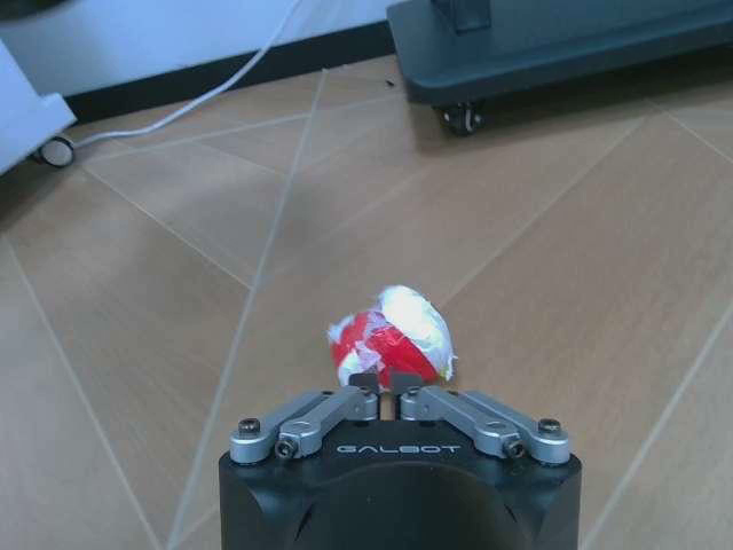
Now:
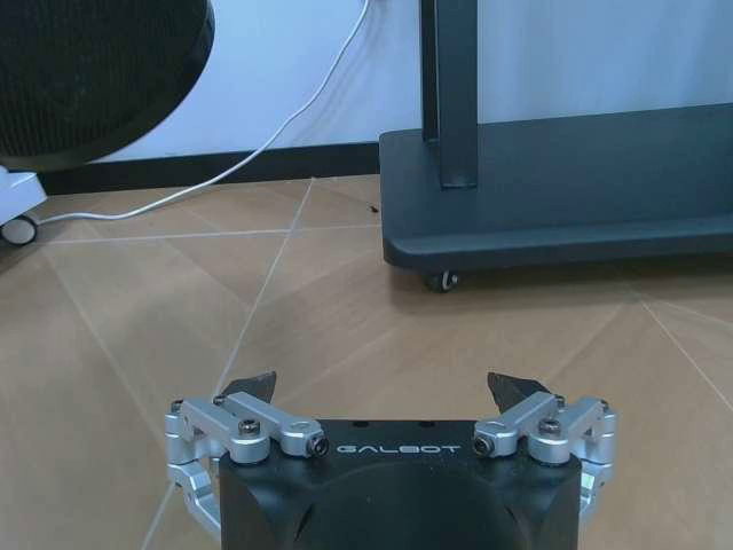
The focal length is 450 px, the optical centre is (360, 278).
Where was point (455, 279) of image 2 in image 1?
[478, 119]
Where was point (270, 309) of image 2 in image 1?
[306, 174]
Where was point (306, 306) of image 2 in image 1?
[339, 166]
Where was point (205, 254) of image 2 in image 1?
[235, 145]
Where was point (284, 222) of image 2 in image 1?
[304, 109]
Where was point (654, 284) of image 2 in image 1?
[677, 96]
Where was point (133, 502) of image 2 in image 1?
[220, 316]
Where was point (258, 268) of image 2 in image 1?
[287, 147]
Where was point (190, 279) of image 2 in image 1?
[226, 165]
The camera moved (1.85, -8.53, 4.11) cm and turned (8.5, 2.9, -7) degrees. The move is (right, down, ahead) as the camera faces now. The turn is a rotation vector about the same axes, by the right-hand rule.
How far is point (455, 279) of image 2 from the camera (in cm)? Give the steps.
Match in image 1: (478, 119)
Lens distortion: small
Without the rotation = (478, 119) rotated by (-8.5, -2.9, 7) degrees = (464, 205)
Shift in y = 205 - 279 = -74 px
Pixels from centre = 205 - 278 = -73 px
Depth = (focal length * move down - pixels from centre * move ahead) / shift = (450 * (-8.53) - (-73) * 4.11) / (-74) = (-3838.5 - (-300.03)) / (-74) = -3538.47 / (-74) = 47.8 cm
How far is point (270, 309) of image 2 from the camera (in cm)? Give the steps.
Match in image 1: (306, 174)
Lens distortion: small
Without the rotation = (306, 174) rotated by (-8.5, -2.9, 7) degrees = (293, 235)
Shift in y = 235 - 309 = -74 px
Pixels from centre = 235 - 278 = -43 px
Depth = (focal length * move down - pixels from centre * move ahead) / shift = (450 * (-8.53) - (-43) * 4.11) / (-74) = (-3838.5 - (-176.73)) / (-74) = -3661.77 / (-74) = 49.5 cm
